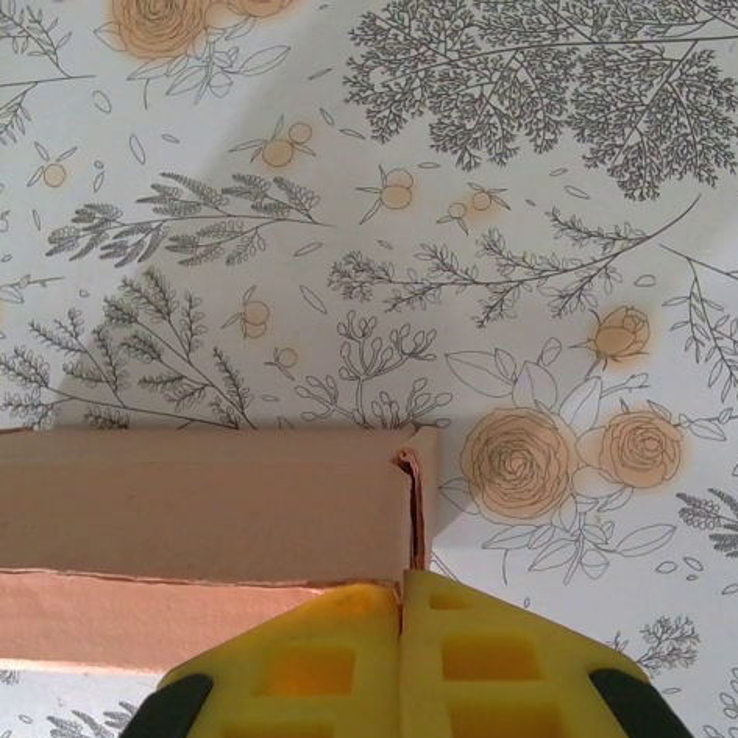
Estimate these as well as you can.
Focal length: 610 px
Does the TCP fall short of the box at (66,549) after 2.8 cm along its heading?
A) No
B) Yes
A
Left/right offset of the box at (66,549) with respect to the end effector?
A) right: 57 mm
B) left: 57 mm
B
